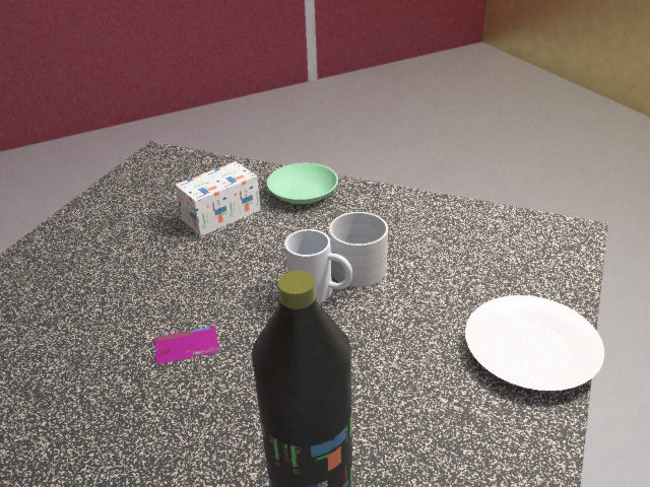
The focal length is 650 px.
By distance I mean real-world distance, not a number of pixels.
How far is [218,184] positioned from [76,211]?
0.292 meters

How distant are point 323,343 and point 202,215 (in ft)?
2.019

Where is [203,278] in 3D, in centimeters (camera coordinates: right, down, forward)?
(-19.3, 5.6, 102.8)

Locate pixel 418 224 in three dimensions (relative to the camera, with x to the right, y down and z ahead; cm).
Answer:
(16.4, -3.3, 113.1)

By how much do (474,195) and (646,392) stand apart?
46.53 inches

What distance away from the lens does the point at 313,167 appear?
4.116 ft

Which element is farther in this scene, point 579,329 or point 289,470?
point 579,329

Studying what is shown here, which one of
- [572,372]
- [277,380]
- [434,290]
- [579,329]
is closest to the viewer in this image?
[277,380]

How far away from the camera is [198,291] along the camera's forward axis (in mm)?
1002

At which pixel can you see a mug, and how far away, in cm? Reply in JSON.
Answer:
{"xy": [360, 256], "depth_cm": 96.4}

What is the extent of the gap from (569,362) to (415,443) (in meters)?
0.247

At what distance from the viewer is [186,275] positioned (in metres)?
1.036

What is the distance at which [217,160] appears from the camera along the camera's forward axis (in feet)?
4.399

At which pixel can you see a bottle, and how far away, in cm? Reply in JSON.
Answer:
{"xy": [304, 391], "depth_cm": 53.8}

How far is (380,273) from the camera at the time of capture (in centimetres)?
100.1

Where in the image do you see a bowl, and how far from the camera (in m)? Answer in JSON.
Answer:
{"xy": [303, 183], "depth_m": 1.250}

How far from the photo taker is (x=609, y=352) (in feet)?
6.874

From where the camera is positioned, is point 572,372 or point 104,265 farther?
point 104,265

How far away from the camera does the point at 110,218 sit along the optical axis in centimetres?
117.7

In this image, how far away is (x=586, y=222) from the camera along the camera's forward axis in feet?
3.676
